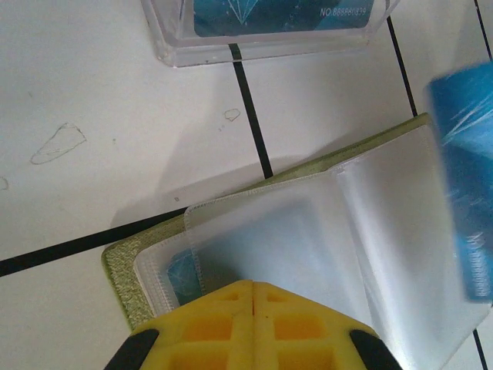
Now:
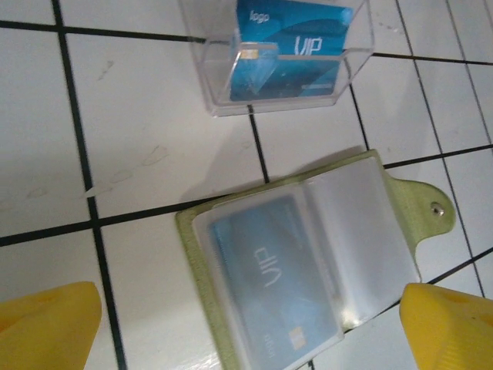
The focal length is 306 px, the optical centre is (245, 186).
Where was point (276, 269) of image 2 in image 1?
hidden
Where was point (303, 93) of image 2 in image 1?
[322, 24]
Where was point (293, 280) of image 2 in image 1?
hidden
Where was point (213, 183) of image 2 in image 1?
[175, 185]
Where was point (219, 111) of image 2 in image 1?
[180, 56]
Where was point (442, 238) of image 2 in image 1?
out of view
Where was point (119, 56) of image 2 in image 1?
out of view
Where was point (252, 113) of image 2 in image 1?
[238, 60]
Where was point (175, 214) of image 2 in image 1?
[103, 251]
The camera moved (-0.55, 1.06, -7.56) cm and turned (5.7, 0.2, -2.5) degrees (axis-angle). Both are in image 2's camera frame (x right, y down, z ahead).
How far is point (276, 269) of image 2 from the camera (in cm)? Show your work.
Match in image 1: hidden, so can't triangulate
Depth by eye ≈ 16.9 cm
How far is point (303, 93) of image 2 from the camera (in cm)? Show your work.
Match in image 1: (322, 24)
Lens distortion: small
Corrected for the turn = (322, 24) rotated by (-5.7, -0.2, 2.5) degrees = (323, 65)
Disparity in y = 65 - 93 = -28 px
Pixels from centre = 65 - 186 = -121 px
Depth = (focal length * move down - pixels from centre * move ahead) / disparity = (306 * 1.06 - (-121) * (-7.56)) / (-28) = (324.36 - 914.76) / (-28) = -590.4 / (-28) = 21.1 cm
